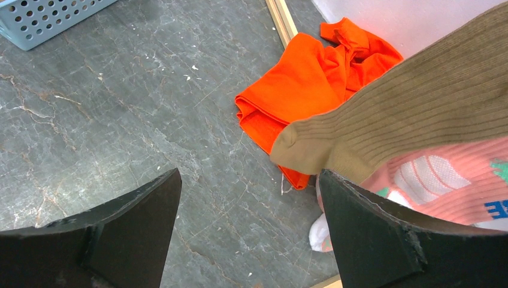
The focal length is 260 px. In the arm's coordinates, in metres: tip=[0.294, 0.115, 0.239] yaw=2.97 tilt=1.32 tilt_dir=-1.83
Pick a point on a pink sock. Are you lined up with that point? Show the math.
Pink sock: at (444, 180)
Where the gripper would land if it went straight down: (195, 222)
Offset right in the picture ≈ 0.170 m
Offset up in the picture ≈ 0.013 m
Picture right, in the arm's axes = (cos(yaw), sin(yaw)) = (cos(2.97), sin(2.97)) = (-0.985, 0.171)
Picture up, in the arm's axes = (-sin(yaw), cos(yaw)) = (-0.171, -0.985)
Move = offset right · picture right + offset up · picture up = 0.170 · (-0.985, 0.171) + 0.013 · (-0.171, -0.985) = (-0.170, 0.016) m
Goal = tip + move = (0.294, 0.115) + (-0.170, 0.016) = (0.124, 0.131) m
Length of the move = √((-0.170)² + 0.016²) = 0.171 m
Lined up (within 0.02 m)? 0.171 ≥ 0.02, so no
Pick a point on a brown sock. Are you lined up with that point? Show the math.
Brown sock: at (419, 108)
Where the gripper would land if it went straight down: (195, 222)
Offset right in the picture ≈ 0.116 m
Offset up in the picture ≈ 0.052 m
Picture right, in the arm's axes = (cos(yaw), sin(yaw)) = (cos(2.97), sin(2.97)) = (-0.985, 0.171)
Picture up, in the arm's axes = (-sin(yaw), cos(yaw)) = (-0.171, -0.985)
Move = offset right · picture right + offset up · picture up = 0.116 · (-0.985, 0.171) + 0.052 · (-0.171, -0.985) = (-0.123, -0.031) m
Goal = tip + move = (0.294, 0.115) + (-0.123, -0.031) = (0.171, 0.084) m
Length of the move = √((-0.123)² + (-0.031)²) = 0.127 m
Lined up (within 0.02 m)? 0.127 ≥ 0.02, so no
